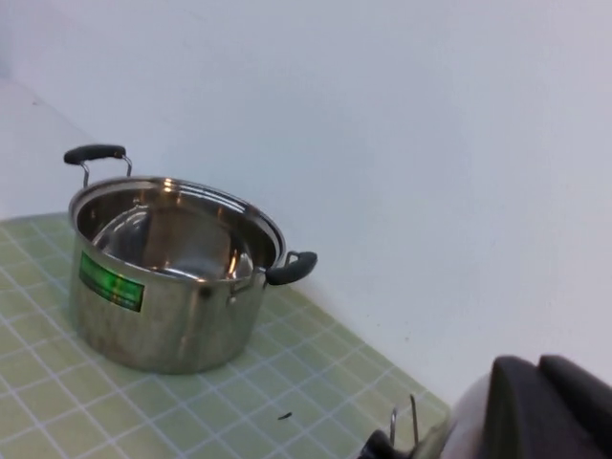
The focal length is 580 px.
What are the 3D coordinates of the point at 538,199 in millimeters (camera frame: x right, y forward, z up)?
(229, 571, 42)

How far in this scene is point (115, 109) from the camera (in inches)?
37.28

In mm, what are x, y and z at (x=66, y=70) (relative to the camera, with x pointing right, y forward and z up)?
(-407, 1001, 294)

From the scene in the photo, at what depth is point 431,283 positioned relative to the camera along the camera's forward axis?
674 mm

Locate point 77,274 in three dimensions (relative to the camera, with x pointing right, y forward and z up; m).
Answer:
(-0.226, 0.583, -0.033)

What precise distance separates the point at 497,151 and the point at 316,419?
1.075 ft

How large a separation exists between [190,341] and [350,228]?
0.817ft

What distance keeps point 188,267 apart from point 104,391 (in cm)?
19.0

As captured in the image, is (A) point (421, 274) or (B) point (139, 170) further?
(B) point (139, 170)

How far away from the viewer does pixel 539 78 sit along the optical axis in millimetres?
539

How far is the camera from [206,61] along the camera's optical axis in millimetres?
791

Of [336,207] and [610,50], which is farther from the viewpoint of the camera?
[336,207]

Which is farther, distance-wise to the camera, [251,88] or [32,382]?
[251,88]

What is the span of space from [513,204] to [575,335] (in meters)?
0.145

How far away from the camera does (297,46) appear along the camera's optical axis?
2.264 feet

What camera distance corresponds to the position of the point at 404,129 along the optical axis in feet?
2.088

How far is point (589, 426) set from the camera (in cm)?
9.2

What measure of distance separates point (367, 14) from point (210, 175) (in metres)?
0.341

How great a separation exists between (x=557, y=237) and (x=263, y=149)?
381 mm

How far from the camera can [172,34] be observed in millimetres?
816

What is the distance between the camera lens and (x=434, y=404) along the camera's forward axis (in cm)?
67.1
